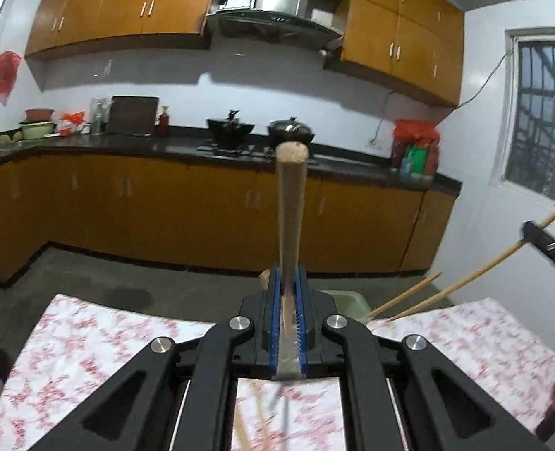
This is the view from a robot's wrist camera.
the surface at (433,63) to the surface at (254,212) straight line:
5.8 feet
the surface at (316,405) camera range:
1.0 feet
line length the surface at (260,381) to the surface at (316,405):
0.3 feet
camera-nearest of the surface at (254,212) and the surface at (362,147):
the surface at (254,212)
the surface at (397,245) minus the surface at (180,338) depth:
4.4 feet
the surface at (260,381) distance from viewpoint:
1.2 feet
